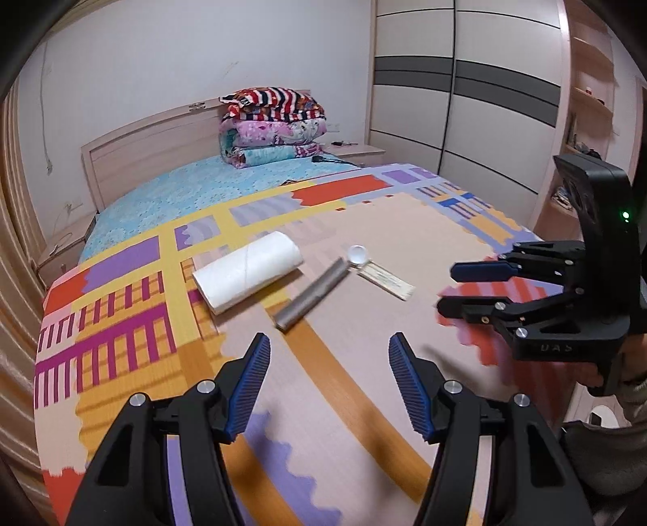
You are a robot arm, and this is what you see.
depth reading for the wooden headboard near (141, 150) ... 115.3 cm
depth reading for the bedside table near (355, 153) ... 180.7 cm
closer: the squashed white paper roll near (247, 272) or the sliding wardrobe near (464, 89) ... the squashed white paper roll
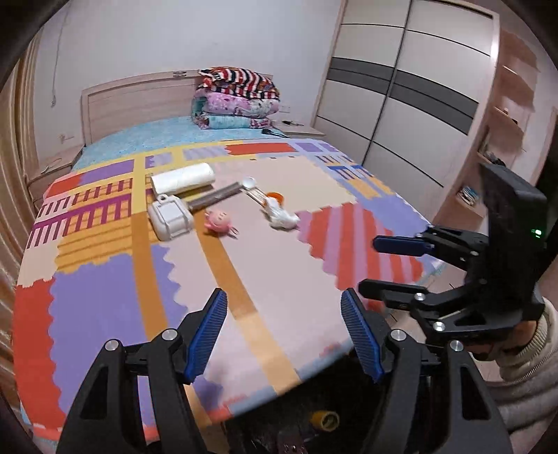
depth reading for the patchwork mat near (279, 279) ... 23.7 cm
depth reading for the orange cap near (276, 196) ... 32.9 cm
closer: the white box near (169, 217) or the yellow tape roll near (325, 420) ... the white box
